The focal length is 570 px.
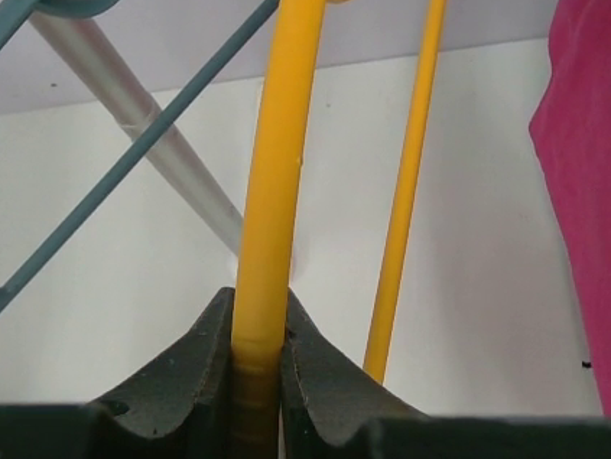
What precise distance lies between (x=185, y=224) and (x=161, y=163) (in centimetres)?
25.6

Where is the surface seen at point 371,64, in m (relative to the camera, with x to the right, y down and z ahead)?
(0.067, -0.169, 0.581)

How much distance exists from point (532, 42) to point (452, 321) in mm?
287

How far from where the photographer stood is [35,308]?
55.0cm

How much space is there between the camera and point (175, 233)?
0.55 m

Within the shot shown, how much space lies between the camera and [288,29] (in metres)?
0.12

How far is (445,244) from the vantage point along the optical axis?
504mm

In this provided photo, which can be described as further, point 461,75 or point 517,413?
point 461,75

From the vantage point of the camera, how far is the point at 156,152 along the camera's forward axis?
0.955ft

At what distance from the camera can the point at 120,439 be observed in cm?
4.0

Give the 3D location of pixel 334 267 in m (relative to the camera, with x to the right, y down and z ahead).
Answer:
(0.025, 0.034, 0.514)

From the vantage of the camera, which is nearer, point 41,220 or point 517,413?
point 517,413

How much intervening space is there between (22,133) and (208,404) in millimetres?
651

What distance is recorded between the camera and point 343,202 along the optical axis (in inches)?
21.03

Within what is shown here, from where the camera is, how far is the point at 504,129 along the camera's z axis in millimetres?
533

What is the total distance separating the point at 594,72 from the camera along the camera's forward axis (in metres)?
0.30

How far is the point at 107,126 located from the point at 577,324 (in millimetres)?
497

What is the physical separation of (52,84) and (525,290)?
0.51m

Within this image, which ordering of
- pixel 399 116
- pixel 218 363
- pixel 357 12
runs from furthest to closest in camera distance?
1. pixel 399 116
2. pixel 357 12
3. pixel 218 363

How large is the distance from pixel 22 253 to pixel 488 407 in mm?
470

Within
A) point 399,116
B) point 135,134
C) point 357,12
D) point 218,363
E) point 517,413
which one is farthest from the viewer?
point 399,116

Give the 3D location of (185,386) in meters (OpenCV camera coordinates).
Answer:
(-0.018, 0.023, 0.084)

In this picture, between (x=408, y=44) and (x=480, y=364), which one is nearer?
(x=480, y=364)
